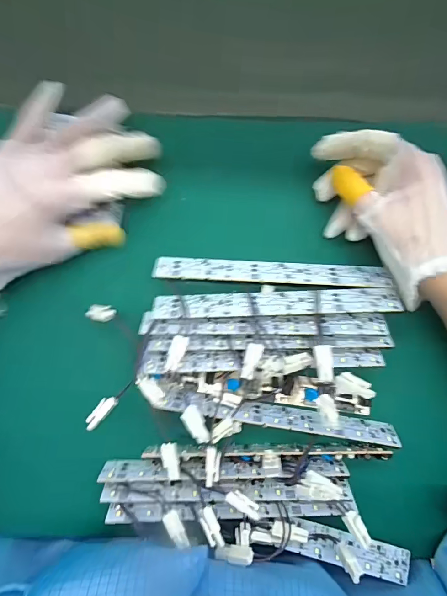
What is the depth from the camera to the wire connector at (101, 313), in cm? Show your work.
Opposite edges: (85, 312), (115, 315)
Physical size parallel to the image plane ≈ 2.4 cm
Size in the image = √((115 − 85)² + (315 − 312)²) = 30 px
Focal length ≈ 360 px
Distance from the camera = focal length × physical size ÷ size in the image = 360 × 2.4 ÷ 30 = 28.8 cm
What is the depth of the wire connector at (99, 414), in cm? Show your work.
Opposite edges: (113, 397), (86, 430)
Physical size parallel to the image plane ≈ 3.3 cm
Size in the image = √((113 − 86)² + (430 − 397)²) = 43 px
Distance from the camera = focal length × physical size ÷ size in the image = 360 × 3.3 ÷ 43 = 27.6 cm
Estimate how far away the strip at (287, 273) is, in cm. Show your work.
Opposite edges: (153, 267), (390, 278)
Physical size parallel to the image plane ≈ 19.5 cm
Size in the image = √((390 − 153)² + (278 − 267)²) = 237 px
Distance from the camera = focal length × physical size ÷ size in the image = 360 × 19.5 ÷ 237 = 29.6 cm
